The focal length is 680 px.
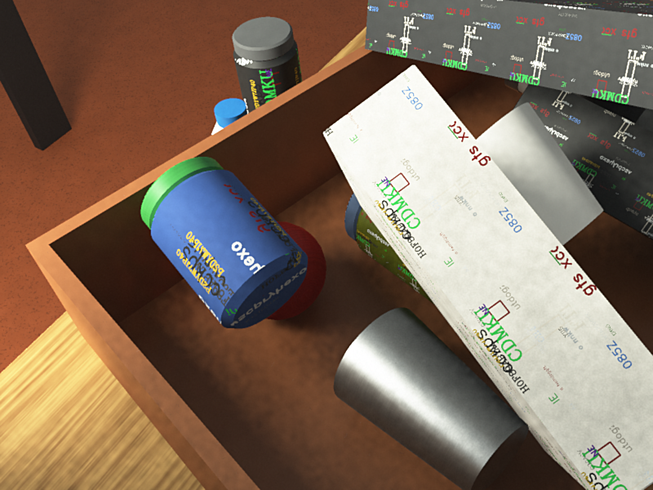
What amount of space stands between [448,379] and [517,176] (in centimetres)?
14.3

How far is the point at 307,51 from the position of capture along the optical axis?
2.08 meters

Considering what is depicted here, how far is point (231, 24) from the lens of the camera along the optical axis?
2.24 m

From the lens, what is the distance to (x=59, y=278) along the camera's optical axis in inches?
18.73

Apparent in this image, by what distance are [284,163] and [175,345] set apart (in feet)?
0.63

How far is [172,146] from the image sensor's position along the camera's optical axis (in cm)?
183.3

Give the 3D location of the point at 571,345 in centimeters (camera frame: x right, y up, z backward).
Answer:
(11.0, -4.5, -30.5)

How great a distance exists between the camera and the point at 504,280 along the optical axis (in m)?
0.31

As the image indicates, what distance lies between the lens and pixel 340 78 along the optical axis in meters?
0.62

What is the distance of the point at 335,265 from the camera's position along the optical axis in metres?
0.61

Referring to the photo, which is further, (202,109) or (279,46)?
(202,109)

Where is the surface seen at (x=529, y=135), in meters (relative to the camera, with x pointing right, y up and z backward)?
(0.137, 0.074, -0.459)

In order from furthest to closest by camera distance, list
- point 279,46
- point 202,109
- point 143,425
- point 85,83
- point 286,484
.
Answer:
point 85,83, point 202,109, point 279,46, point 143,425, point 286,484

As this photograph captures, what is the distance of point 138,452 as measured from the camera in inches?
20.20

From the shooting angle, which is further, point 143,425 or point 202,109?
point 202,109

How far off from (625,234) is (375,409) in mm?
305

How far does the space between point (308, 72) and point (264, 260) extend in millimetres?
1650
